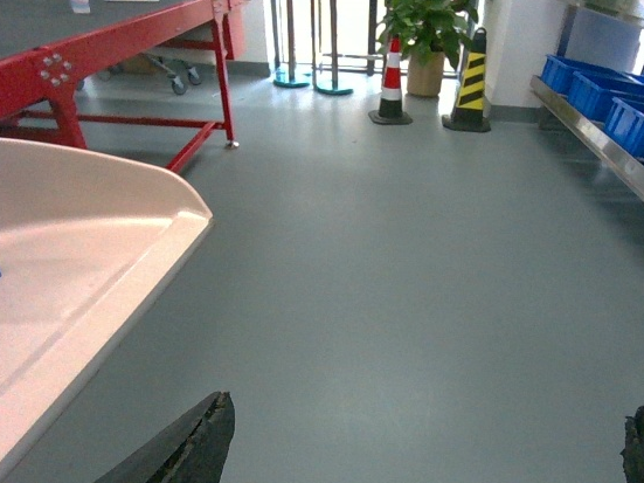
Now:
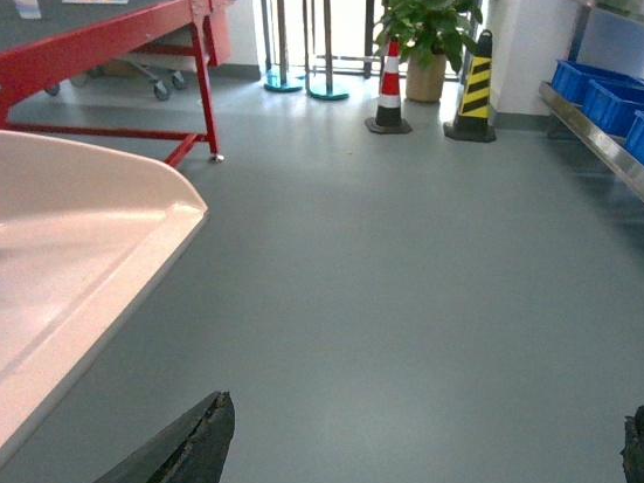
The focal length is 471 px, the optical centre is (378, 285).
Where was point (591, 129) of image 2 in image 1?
[577, 117]
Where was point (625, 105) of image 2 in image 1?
[605, 93]
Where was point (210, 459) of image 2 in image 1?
on the gripper
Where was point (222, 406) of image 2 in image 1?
on the gripper
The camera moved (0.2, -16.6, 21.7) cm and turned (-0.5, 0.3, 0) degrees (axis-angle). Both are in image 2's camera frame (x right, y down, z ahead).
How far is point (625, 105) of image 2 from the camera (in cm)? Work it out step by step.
Same point in image 1: (605, 93)
Lens distortion: small
With the camera's turn undone = (605, 93) rotated by (0.5, -0.3, 0) degrees = (603, 89)
Shift in x = 603 - 625 = -22 px
Pixels from centre = 603 - 378 = 225 px
Depth = (focal length * move right - pixels from centre * move ahead) / shift = (471 * 0.2 - 225 * 21.7) / (-22) = (94.2 - 4882.5) / (-22) = -4788.3 / (-22) = 217.7 cm
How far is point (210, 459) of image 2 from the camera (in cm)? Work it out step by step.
Same point in image 1: it moves with the camera, so can't triangulate
Depth ~ 8.9 cm
